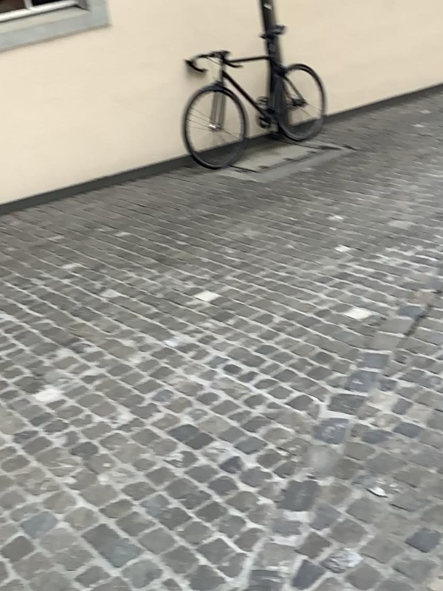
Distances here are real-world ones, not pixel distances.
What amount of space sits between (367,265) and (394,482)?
1895 millimetres

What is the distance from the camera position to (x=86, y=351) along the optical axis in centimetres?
377

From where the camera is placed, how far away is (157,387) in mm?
3393

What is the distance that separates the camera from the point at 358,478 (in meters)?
2.67

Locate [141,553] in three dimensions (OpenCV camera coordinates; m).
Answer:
(-0.23, 0.73, 2.47)

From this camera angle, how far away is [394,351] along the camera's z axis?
3.42m

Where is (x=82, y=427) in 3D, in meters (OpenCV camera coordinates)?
(-0.51, 0.48, 3.16)

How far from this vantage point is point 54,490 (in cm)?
280

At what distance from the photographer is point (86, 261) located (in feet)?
16.0

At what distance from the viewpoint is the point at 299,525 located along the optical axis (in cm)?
250

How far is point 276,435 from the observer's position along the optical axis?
2.97 metres

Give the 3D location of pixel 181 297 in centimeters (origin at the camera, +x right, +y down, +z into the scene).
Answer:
(-20, 1, 424)

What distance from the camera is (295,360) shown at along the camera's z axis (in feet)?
11.4
